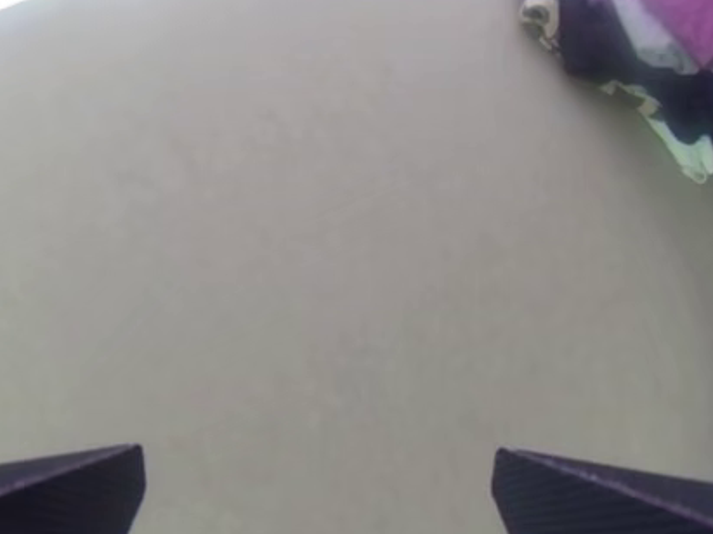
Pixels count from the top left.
Operator: Determine whether the spot at 54,193 or the spot at 606,134 is closer to the camera. Return JSON.
Robot: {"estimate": "spot at 54,193"}
Operator: How big is the depth gap between the spot at 663,262 and the spot at 39,32, in centimeters? No need to be exact. Return JSON.
Robot: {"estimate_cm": 19}
Operator: What depth would a depth sensor at the camera report for the spot at 248,425, in centimeters? No need to be exact. Return JSON.
Robot: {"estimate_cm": 31}
